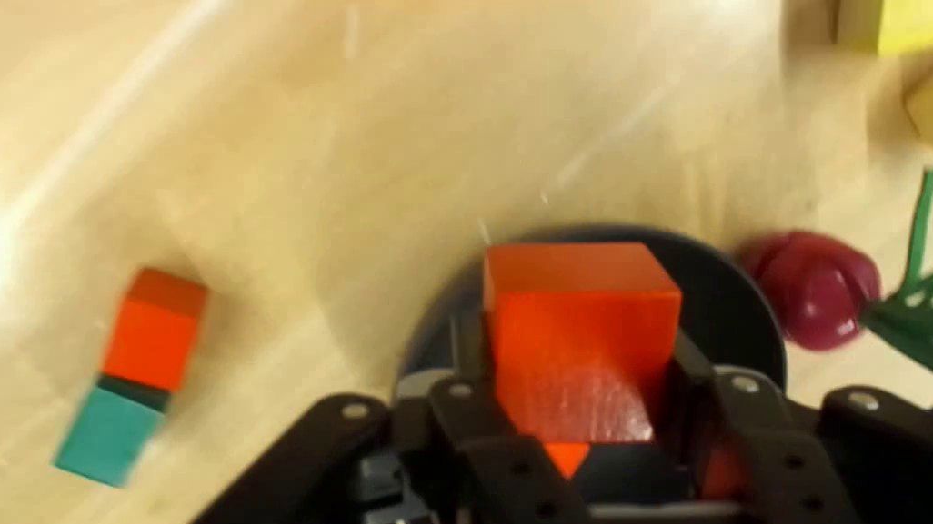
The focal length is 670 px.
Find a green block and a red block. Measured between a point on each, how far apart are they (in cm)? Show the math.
Green block: at (116, 423), depth ≈ 25.5 cm
Red block: at (156, 325), depth ≈ 24.8 cm
Gap across the image ≈ 4.2 cm
Depth gap = 25.5 - 24.8 = 0.7 cm
Distance = sqrt(gap across the image^2 + depth gap^2) = sqrt(4.2^2 + 0.7^2) = 4.3 cm
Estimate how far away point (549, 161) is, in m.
0.283
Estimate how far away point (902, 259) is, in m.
0.343
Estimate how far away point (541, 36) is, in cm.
26.2
